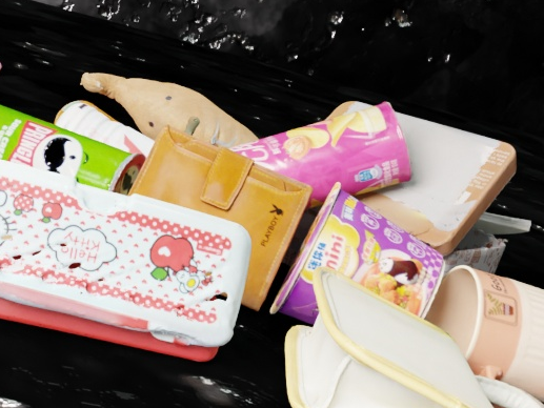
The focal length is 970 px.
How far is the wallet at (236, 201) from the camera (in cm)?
75.3
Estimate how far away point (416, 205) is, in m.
0.783
